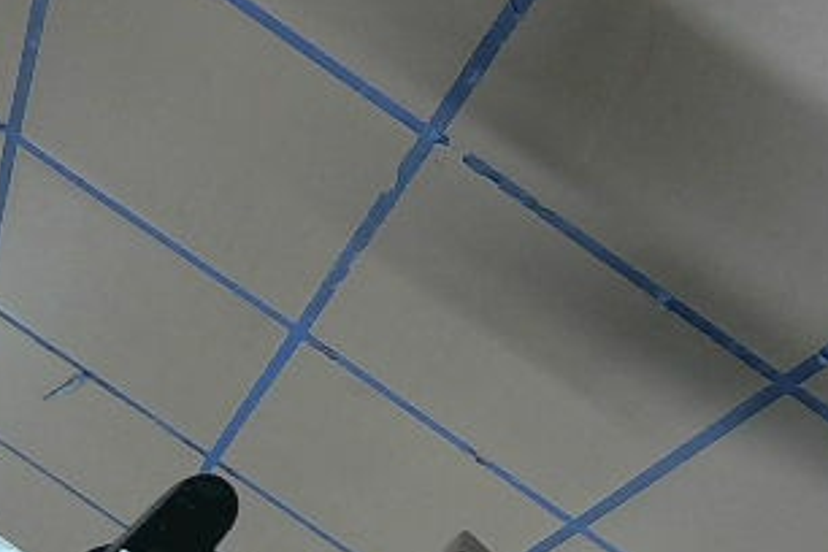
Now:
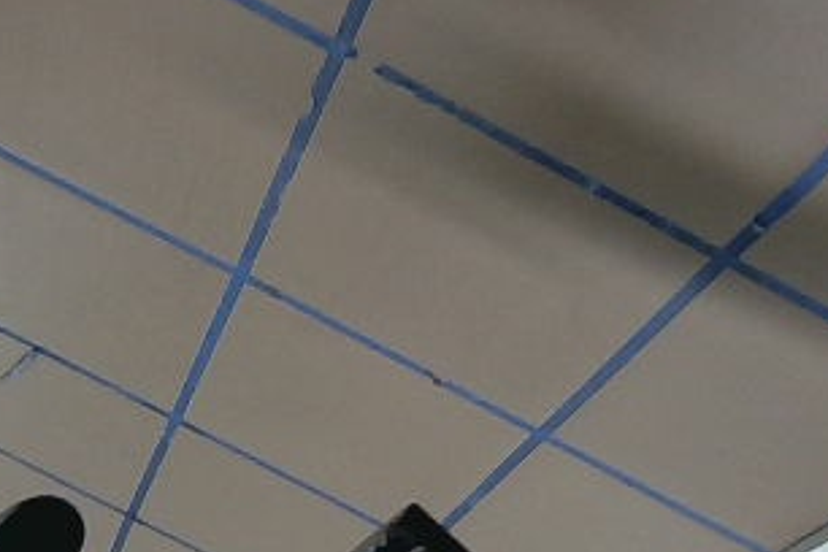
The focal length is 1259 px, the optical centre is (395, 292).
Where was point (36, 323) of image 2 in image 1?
[90, 348]
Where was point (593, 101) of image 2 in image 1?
[675, 219]
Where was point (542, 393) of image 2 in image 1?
[582, 487]
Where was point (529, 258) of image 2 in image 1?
[588, 357]
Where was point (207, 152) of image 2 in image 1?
[284, 213]
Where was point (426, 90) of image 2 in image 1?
[510, 185]
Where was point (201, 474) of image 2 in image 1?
hidden
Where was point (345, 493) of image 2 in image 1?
out of view
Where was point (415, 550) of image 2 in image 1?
moved
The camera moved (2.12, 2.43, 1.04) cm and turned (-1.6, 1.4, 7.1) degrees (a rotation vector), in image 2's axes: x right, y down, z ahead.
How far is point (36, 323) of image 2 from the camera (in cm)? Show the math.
Match in image 1: (90, 348)
Lens distortion: small
Without the rotation = (90, 348) rotated by (1.6, -1.4, -7.1) degrees = (65, 352)
Parallax in x = 65 - 36 = 29 px
Pixels from centre = 65 - 395 = -330 px
Depth = (focal length × move right - pixels from centre × move ahead) / parallax = (1259 × 2.12 - (-330) × 1.04) / 29 = (2669.08 - (-343.2)) / 29 = 3012.28 / 29 = 103.9 cm
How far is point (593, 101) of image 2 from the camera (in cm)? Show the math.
Match in image 1: (675, 219)
Lens distortion: small
Without the rotation = (675, 219) rotated by (1.6, -1.4, -7.1) degrees = (630, 152)
Parallax in y = 152 - 101 = 51 px
Pixels from centre = 152 - 292 = -140 px
Depth = (focal length × move down - pixels from centre × move ahead) / parallax = (1259 × 2.43 - (-140) × 1.04) / 51 = (3059.37 - (-145.6)) / 51 = 3204.97 / 51 = 62.8 cm
